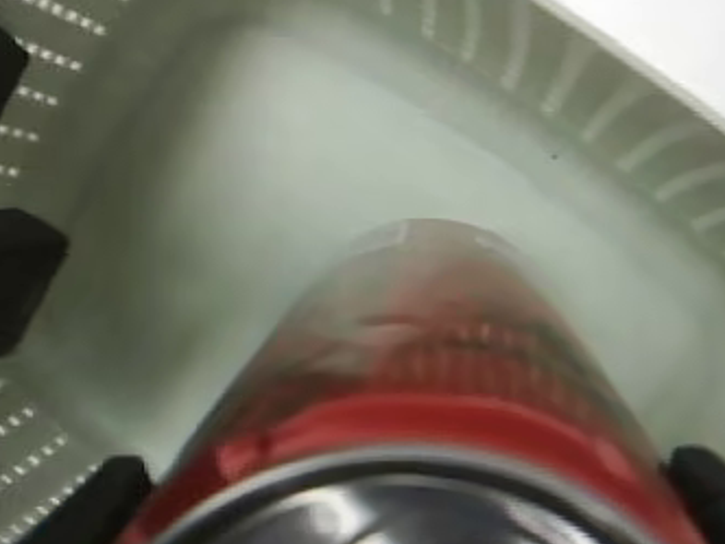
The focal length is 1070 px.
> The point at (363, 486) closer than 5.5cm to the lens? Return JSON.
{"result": false}
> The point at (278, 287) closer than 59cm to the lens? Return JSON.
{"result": true}
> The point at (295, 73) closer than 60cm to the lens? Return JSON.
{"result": true}
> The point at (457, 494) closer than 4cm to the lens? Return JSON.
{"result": false}
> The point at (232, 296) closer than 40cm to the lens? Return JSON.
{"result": true}
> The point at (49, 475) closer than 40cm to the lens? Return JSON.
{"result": true}
